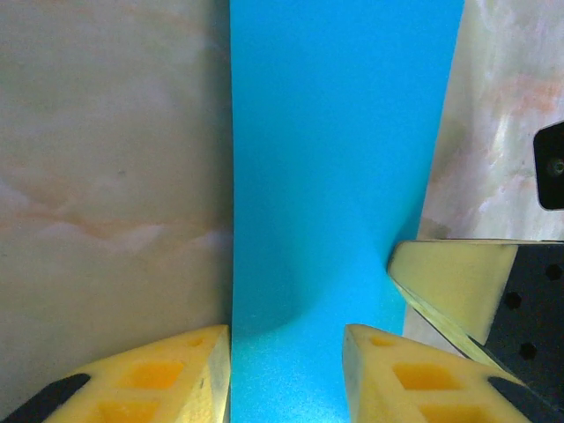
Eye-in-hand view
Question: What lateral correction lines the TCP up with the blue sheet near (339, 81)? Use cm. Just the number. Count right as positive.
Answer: 1.4

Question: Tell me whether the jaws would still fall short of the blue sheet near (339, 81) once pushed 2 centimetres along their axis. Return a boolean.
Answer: True

